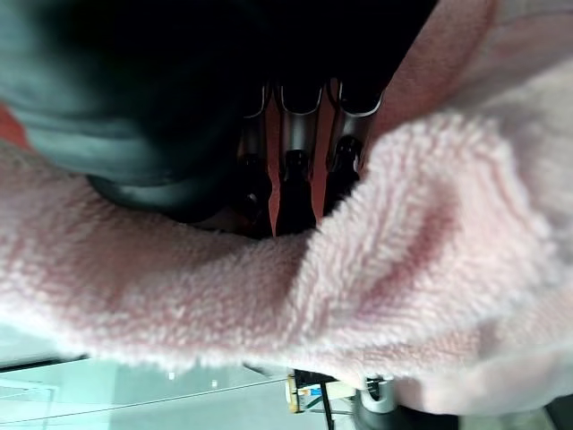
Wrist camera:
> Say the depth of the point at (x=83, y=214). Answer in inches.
3.3in
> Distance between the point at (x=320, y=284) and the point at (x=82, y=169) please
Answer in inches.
3.0in
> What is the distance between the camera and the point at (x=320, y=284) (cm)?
8.8cm
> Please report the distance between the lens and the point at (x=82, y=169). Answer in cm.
7.8cm
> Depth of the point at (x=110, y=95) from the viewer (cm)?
6.0cm
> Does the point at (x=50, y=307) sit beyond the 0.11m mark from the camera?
nope
